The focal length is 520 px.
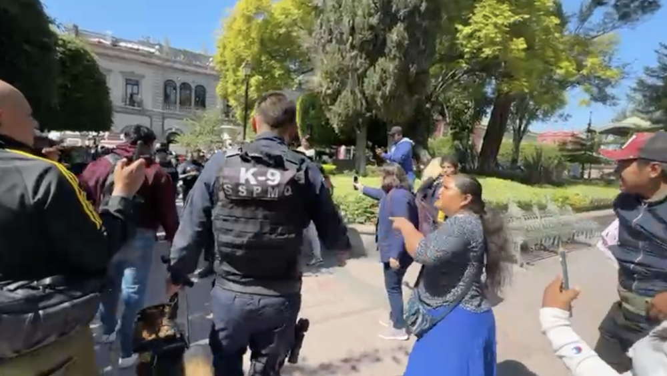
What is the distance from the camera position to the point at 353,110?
63.0ft

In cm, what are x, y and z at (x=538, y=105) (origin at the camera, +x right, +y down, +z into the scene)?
(905, -362, 2275)

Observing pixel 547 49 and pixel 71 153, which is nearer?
pixel 71 153

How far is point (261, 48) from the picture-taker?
2567 cm

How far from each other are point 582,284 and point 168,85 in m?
49.5

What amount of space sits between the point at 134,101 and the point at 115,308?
48514mm

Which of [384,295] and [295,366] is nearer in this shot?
[295,366]

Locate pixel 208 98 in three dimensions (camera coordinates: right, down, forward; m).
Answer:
(-13.06, -9.34, 53.84)

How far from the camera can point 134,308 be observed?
12.5 ft

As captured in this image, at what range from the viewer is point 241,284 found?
2607 mm

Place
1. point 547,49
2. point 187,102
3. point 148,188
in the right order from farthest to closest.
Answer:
point 187,102 → point 547,49 → point 148,188

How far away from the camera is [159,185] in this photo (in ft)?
12.7

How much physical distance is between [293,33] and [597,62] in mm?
13627

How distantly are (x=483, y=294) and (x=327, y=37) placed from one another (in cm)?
1787

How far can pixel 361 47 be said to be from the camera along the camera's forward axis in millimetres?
18953

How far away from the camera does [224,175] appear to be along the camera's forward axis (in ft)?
8.36

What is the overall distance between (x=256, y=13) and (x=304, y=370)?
23.9 m

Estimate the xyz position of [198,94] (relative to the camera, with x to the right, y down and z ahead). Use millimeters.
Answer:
(-13928, -9629, 53156)

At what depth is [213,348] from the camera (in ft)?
8.96

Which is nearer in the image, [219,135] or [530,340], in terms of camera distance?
[530,340]

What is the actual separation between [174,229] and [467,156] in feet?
69.1

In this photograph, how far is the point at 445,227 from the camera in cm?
284

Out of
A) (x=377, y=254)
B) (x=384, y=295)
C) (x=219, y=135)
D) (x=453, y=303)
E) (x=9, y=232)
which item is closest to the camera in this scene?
(x=9, y=232)
